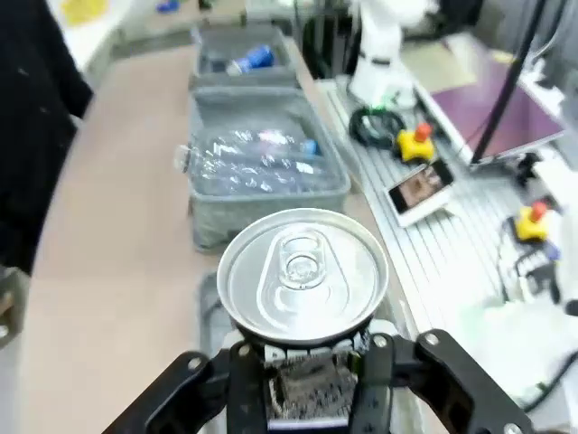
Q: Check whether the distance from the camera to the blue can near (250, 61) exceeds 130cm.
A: No.
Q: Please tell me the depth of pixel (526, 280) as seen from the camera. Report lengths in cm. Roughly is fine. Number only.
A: 56
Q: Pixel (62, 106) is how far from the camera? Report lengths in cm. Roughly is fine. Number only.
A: 62
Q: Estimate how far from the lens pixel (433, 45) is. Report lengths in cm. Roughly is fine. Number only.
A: 105
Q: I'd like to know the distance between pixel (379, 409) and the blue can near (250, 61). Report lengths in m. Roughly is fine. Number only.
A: 0.83
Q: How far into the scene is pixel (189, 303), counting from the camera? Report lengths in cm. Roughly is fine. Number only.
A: 43
